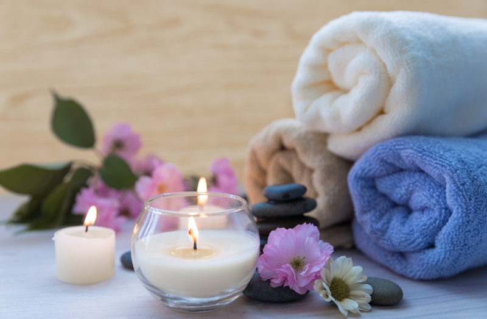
Estimate how far from the lens the spot at (x=467, y=60) is.
19.2 inches
I want the depth gap: how far behind the white candle in glass @ (x=199, y=263) is the stacked black massage stone @ (x=282, y=209)?
4.0 inches
Tell me the distance between the beige rolled towel @ (x=303, y=168) and the small white votive candle @ (x=84, y=253).
8.8 inches
depth of the beige rolled towel @ (x=303, y=168)
22.3 inches
I want to know how far the small white votive candle @ (x=84, y=253) is from the camera.
18.0 inches
For this image, determine the depth of the glass candle holder.
15.5 inches
